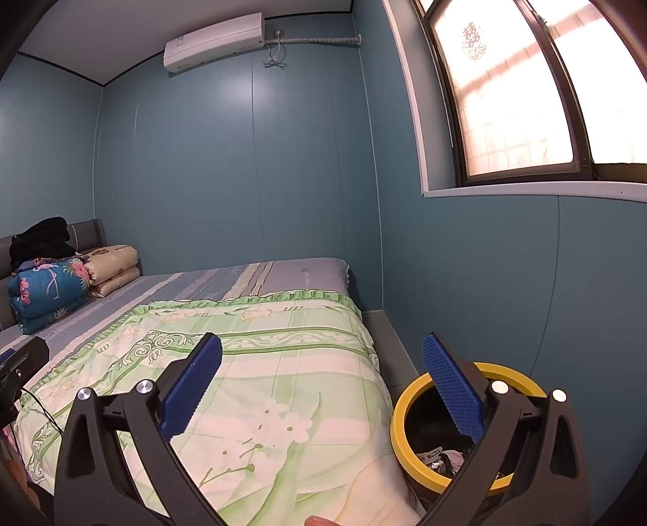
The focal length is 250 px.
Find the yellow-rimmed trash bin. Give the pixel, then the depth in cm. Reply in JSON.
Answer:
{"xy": [398, 421], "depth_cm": 29.2}

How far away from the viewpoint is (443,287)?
0.823 meters

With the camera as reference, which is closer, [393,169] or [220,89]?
[393,169]

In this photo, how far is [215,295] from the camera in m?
1.160

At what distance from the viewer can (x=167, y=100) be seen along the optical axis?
4.943ft

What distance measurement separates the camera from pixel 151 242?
5.835ft

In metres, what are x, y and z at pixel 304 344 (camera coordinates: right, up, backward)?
(-0.042, -0.193, -0.565)

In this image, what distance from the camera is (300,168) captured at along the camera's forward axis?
65.75 inches

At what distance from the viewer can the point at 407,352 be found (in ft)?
4.177

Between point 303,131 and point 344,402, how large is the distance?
1.720 meters

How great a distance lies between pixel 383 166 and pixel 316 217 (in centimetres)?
58.2

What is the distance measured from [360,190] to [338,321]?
1.246 metres

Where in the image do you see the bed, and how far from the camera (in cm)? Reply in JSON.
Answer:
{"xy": [263, 364], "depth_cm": 51.3}

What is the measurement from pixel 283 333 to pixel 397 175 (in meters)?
1.018

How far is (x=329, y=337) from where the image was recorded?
1.956 ft

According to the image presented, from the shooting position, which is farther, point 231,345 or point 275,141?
point 275,141

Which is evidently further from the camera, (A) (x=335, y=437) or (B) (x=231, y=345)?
(B) (x=231, y=345)

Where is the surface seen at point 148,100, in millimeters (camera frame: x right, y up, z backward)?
(-1606, 1499, -1489)

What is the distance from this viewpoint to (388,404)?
1.385ft
